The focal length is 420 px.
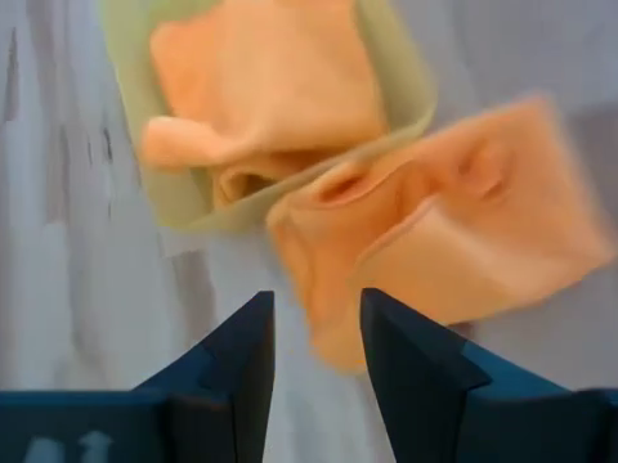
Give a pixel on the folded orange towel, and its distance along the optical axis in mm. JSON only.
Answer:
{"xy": [453, 245], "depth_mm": 242}

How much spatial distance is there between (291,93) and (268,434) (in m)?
0.231

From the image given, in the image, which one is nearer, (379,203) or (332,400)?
(379,203)

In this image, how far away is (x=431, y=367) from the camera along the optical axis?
0.068 metres

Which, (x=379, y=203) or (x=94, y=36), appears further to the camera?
(x=94, y=36)

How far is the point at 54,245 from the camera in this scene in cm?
35.2

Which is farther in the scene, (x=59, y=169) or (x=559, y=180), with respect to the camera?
(x=59, y=169)

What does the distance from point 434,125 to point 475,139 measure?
4.9cm

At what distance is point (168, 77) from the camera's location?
33.0 centimetres

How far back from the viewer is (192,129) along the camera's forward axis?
264 mm

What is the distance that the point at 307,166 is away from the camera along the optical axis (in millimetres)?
273

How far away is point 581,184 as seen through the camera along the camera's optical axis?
10.82 inches

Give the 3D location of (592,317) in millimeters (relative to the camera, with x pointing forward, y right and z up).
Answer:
(261, 170, -51)

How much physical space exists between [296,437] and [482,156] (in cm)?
21.9

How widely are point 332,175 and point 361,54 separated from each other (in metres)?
0.113

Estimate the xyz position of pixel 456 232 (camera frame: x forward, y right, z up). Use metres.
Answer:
(0.245, 0.084, 0.000)

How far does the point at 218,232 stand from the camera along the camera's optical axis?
322 mm

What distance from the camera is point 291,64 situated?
0.924ft
